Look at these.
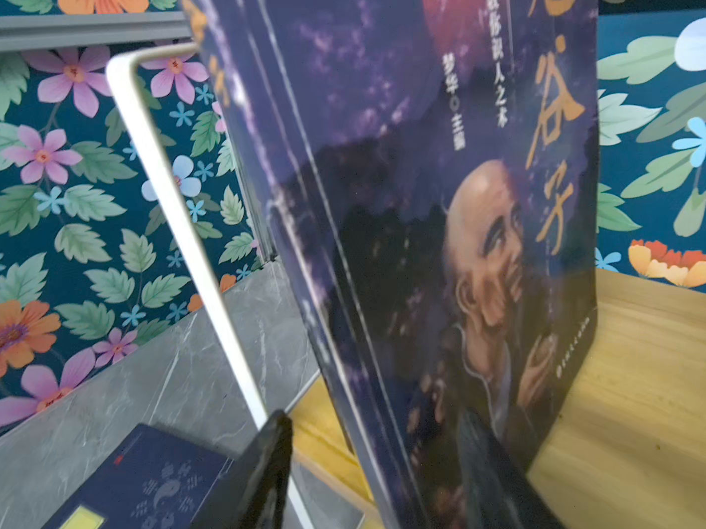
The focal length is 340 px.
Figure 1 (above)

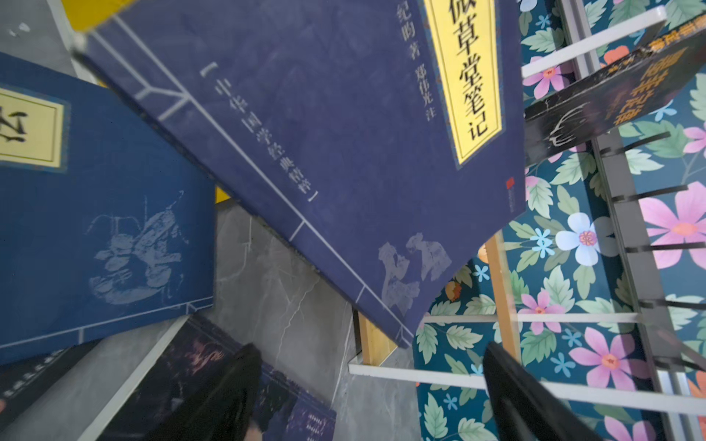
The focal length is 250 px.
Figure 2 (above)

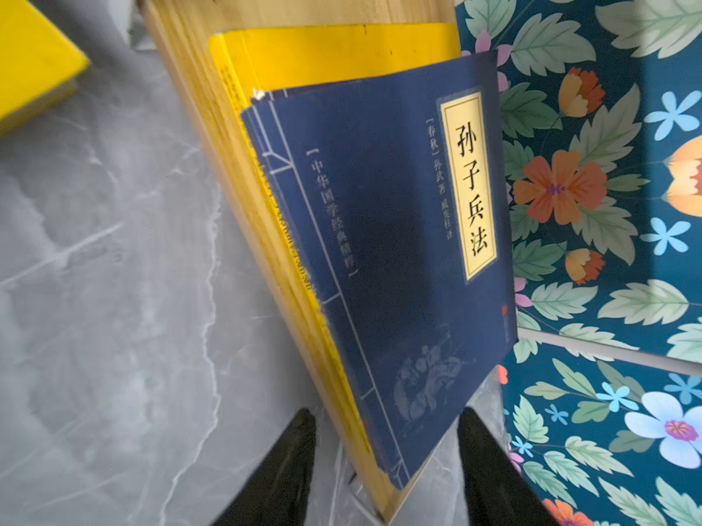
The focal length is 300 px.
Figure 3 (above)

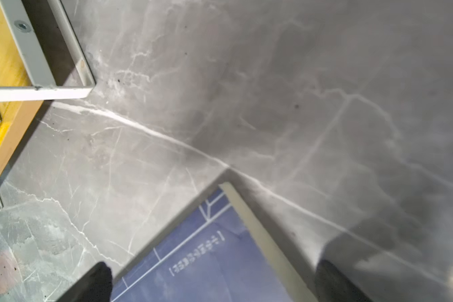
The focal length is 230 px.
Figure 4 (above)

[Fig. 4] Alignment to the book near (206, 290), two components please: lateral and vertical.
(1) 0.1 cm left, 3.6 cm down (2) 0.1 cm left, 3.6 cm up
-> (1) 0.1 cm left, 3.6 cm down
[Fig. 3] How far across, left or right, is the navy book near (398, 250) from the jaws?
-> 0.9 cm right
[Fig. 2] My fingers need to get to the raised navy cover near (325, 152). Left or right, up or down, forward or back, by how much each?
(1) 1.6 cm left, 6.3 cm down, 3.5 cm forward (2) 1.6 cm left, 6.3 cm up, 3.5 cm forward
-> (2) 1.6 cm left, 6.3 cm up, 3.5 cm forward
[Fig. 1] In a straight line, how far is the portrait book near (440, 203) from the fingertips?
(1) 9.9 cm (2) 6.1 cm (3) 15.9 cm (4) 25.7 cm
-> (2) 6.1 cm
